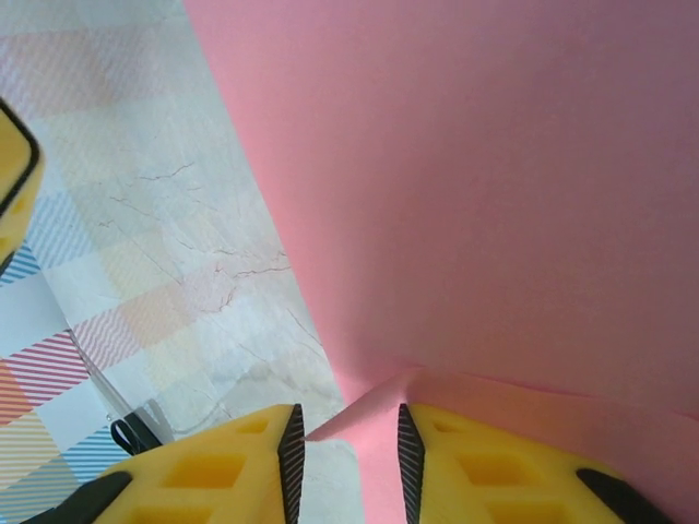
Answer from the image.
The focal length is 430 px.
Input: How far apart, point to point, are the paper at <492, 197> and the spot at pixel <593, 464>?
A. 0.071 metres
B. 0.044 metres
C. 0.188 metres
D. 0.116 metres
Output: B.
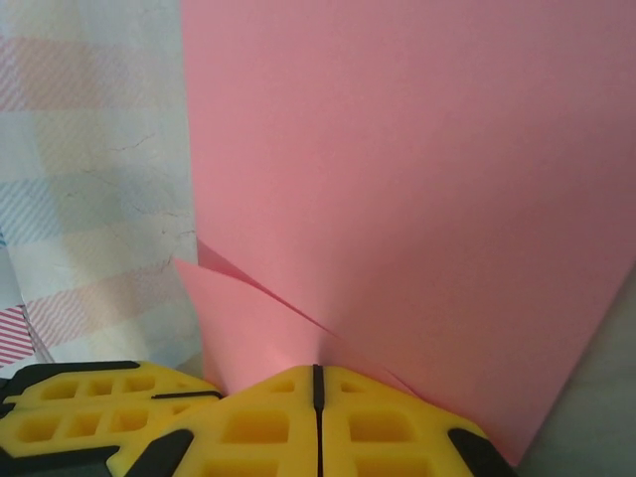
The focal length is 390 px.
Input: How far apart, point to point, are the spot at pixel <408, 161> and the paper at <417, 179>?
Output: 0.003 metres
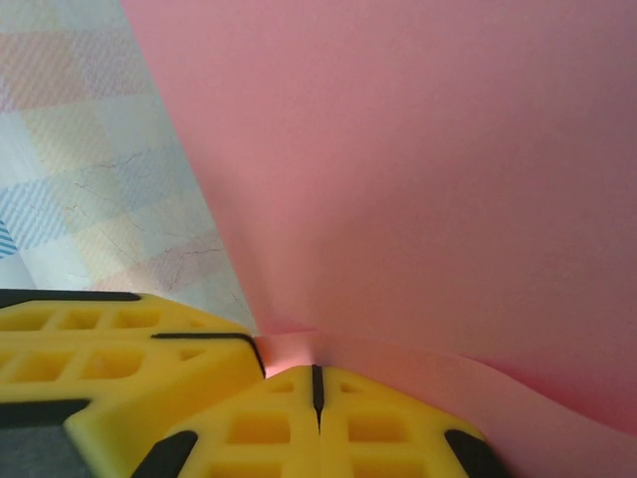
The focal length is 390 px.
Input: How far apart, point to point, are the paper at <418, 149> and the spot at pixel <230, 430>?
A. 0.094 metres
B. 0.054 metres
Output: B.
